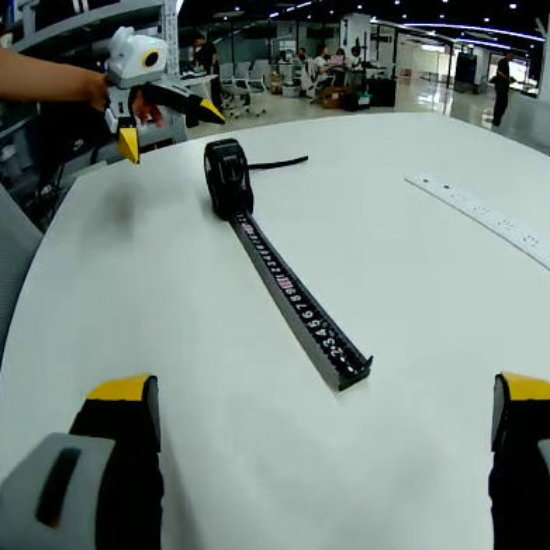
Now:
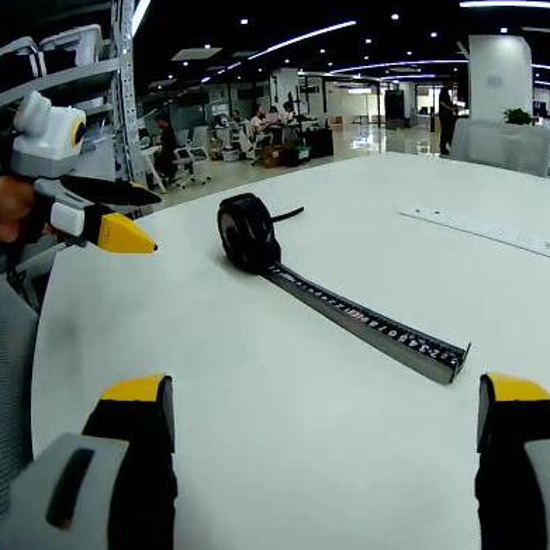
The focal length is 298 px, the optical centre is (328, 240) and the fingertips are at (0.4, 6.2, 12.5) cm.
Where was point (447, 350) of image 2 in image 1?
[350, 353]
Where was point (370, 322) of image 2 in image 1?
[293, 296]
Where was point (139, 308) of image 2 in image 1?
[118, 238]
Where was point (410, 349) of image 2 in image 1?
[313, 339]
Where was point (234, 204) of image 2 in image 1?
[214, 148]
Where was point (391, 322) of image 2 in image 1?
[313, 302]
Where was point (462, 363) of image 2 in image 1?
[361, 374]
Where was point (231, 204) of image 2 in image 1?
[212, 148]
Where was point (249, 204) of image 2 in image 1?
[228, 150]
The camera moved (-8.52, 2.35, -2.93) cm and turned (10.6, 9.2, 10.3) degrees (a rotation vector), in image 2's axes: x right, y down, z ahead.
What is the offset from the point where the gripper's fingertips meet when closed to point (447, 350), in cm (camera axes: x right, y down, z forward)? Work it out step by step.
Match in image 1: (350, 353)
Lens distortion: too large to triangulate
Depth ≈ 19.7 cm
Right of the camera ≈ 8.8 cm
Down from the camera ≈ 8.1 cm
From the fingertips = (right, down, depth) − fingertips = (8.8, 8.1, 19.7) − (0.4, 6.2, 12.5) = (8.4, 1.9, 7.2) cm
Would the fingertips close on that exact spot? no
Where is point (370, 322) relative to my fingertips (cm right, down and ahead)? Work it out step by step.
Match in image 1: (293, 296)
Lens distortion: small
Without the rotation = (293, 296) rotated by (-10.6, -9.2, -10.3) degrees = (257, 369)
Disparity in x = 257 − 370 = -113 px
Pixels from centre = 257 − 328 = -71 px
Depth = (focal length × move right − pixels from centre × move ahead) ÷ disparity = (298 × (-8.52) − (-71) × (-2.93)) ÷ (-113) = (-2538.96 − 208.03) ÷ (-113) = -2746.99 ÷ (-113) = 24.3 cm
Right of the camera ≈ 3.5 cm
Down from the camera ≈ 7.0 cm
From the fingertips = (right, down, depth) − fingertips = (3.5, 7.0, 24.3) − (0.4, 6.2, 12.5) = (3.1, 0.8, 11.8) cm
Would the fingertips close on that exact spot? no
